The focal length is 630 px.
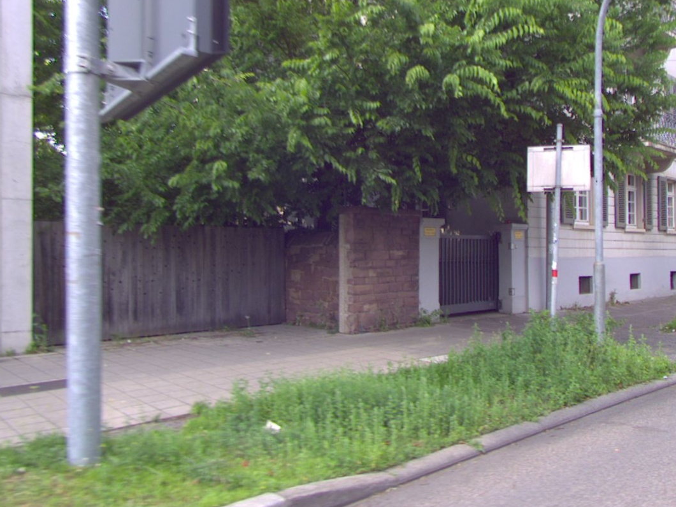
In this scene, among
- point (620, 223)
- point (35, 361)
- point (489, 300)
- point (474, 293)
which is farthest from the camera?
point (620, 223)

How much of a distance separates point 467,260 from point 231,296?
21.9 feet

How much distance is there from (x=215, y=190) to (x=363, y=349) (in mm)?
3492

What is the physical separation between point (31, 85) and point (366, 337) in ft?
19.9

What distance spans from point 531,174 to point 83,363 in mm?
6870

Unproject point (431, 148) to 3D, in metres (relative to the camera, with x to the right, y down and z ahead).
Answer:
(1.47, -1.59, 9.87)

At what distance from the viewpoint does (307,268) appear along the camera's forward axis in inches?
489

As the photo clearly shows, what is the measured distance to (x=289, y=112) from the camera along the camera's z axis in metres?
8.83

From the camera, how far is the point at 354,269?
36.4ft

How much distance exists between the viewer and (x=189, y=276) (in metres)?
11.7

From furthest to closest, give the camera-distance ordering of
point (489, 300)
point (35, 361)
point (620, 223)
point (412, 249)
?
point (620, 223) → point (489, 300) → point (412, 249) → point (35, 361)

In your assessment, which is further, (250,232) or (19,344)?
(250,232)

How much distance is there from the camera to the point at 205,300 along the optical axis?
11808 millimetres

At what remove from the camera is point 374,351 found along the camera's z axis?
30.7 ft

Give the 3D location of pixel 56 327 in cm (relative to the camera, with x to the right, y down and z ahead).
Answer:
(-442, 111, 1013)

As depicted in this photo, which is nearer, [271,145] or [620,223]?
[271,145]

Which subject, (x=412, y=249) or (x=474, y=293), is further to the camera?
(x=474, y=293)

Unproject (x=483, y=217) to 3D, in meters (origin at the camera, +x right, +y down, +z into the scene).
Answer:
(3.66, -0.87, 15.72)

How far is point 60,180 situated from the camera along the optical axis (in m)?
9.83

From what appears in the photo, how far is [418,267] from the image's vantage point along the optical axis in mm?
12172

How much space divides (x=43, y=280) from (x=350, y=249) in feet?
16.2

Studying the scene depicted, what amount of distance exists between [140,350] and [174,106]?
3.82m

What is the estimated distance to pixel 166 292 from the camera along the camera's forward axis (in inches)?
446
